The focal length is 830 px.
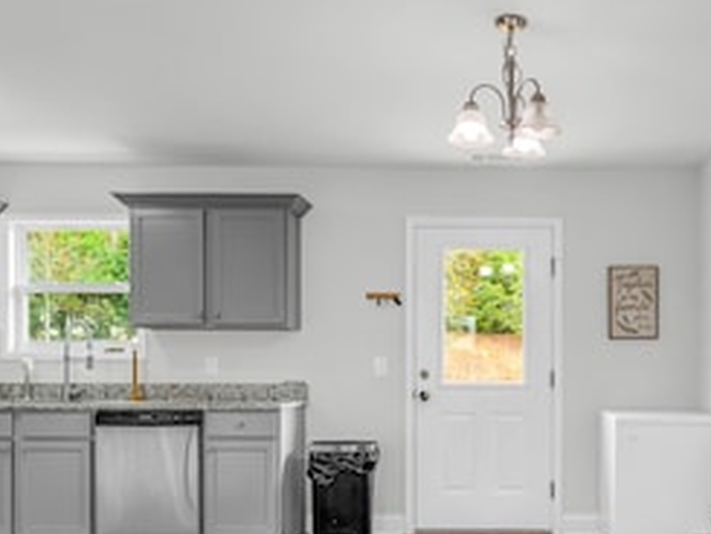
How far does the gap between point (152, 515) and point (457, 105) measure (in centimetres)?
288

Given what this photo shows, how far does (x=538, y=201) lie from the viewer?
216 inches

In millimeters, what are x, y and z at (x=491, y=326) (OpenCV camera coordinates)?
(921, 401, 5432)

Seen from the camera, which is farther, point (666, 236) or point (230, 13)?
point (666, 236)

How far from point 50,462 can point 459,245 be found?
2788mm

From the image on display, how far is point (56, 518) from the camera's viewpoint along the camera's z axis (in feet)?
16.6

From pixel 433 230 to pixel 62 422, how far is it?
252 cm

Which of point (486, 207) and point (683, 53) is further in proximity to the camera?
point (486, 207)

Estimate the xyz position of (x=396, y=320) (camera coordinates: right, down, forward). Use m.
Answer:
(0.30, 0.37, 5.52)

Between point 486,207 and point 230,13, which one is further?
point 486,207

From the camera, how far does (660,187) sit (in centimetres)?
539

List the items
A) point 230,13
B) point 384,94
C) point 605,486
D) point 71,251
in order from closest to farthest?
point 230,13 < point 384,94 < point 605,486 < point 71,251

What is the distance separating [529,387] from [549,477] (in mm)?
609

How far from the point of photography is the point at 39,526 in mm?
5069

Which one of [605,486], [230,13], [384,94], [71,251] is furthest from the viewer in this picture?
[71,251]

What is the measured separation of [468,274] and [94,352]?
2487mm

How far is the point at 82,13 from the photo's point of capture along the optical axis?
355cm

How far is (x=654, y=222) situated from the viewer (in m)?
5.37

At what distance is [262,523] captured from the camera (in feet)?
15.9

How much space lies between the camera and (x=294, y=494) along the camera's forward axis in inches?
202

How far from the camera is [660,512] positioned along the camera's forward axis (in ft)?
14.5

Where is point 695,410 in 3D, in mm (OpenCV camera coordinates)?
(2233, 936, 5119)

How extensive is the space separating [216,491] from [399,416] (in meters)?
1.24
